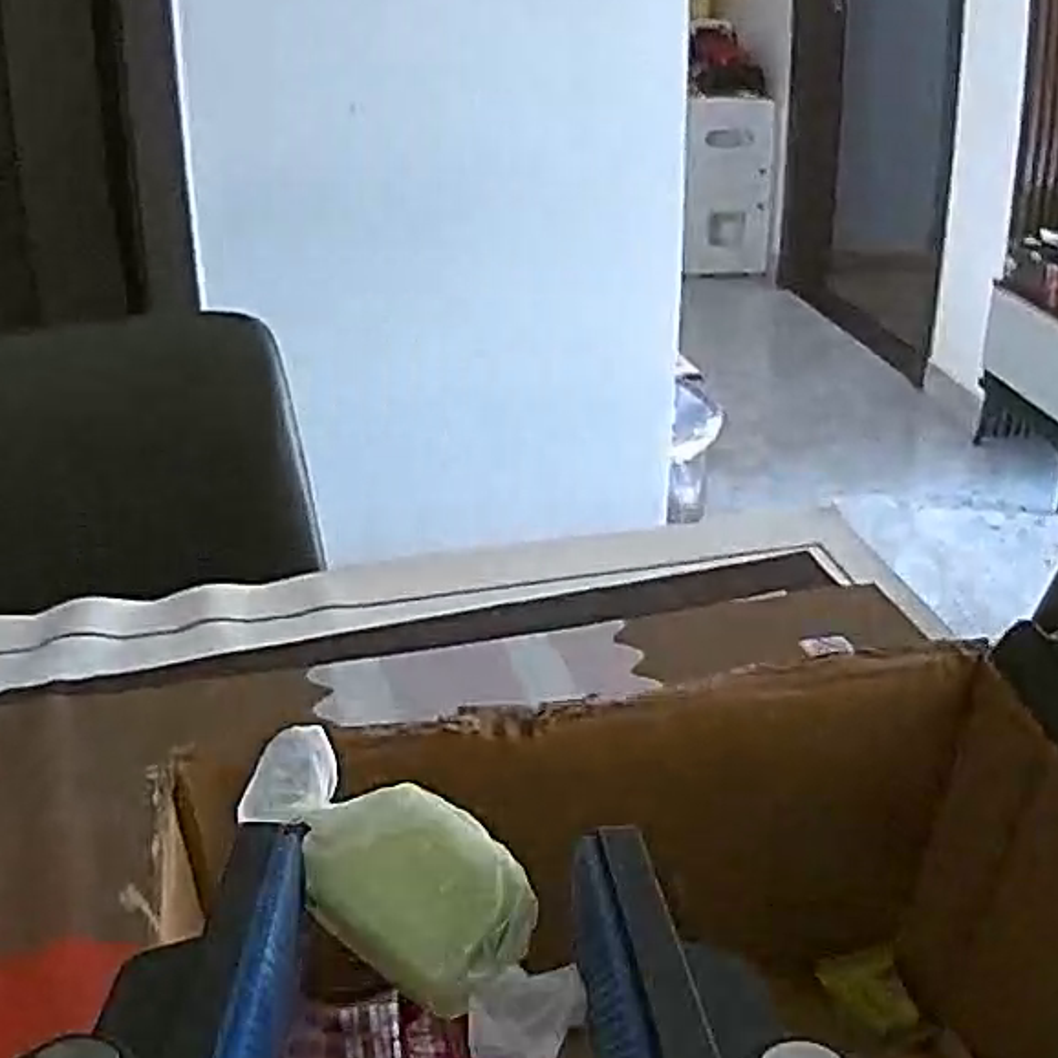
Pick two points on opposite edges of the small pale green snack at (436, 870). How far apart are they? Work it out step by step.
Actual size ≈ 1.9 cm
Edges: (355, 952), (481, 825)
Size in the image = √((481 - 355)² + (952 - 825)²) = 179 px
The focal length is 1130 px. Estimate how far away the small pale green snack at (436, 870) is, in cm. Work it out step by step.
Depth = focal length · actual size / size in the image = 1130 · 1.9 / 179 = 12.0 cm
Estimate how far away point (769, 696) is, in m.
0.279
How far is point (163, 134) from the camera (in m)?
1.155
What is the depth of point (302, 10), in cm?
111.6
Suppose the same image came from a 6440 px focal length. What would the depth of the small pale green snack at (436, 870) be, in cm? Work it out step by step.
Depth = focal length · actual size / size in the image = 6440 · 1.9 / 179 = 68.4 cm
